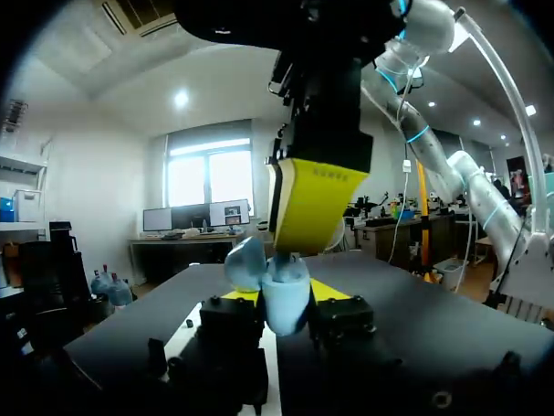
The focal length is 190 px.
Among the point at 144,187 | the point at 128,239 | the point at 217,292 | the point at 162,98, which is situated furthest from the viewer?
the point at 144,187

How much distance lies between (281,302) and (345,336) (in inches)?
1.37

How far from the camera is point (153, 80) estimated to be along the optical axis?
1.498 metres

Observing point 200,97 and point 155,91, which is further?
point 200,97

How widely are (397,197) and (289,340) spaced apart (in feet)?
8.693

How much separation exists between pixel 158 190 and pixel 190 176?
2.037 ft

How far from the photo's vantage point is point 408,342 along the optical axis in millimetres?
153

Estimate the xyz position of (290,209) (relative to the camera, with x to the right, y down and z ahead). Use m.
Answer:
(0.004, 0.001, 0.062)

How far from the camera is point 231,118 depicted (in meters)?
2.729

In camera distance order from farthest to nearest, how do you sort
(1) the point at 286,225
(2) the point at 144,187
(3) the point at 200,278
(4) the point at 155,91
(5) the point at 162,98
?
(2) the point at 144,187 → (5) the point at 162,98 → (4) the point at 155,91 → (3) the point at 200,278 → (1) the point at 286,225

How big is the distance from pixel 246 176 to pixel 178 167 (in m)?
1.238

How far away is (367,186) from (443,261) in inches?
64.35

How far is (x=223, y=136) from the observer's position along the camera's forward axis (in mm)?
2838

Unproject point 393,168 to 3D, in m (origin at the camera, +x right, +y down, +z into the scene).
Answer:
(1.917, -0.651, 2.700)

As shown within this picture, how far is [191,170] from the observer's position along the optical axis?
290.5 cm

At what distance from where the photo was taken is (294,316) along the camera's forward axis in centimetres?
8.6

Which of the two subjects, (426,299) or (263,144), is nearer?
(426,299)

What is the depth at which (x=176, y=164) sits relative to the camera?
292.0 cm

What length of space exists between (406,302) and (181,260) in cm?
296.6

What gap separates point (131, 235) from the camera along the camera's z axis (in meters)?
2.247

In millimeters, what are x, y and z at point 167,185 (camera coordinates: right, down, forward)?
(-1874, -387, 2889)

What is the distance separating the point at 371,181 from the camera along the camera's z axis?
2.710m

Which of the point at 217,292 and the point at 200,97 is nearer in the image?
the point at 217,292
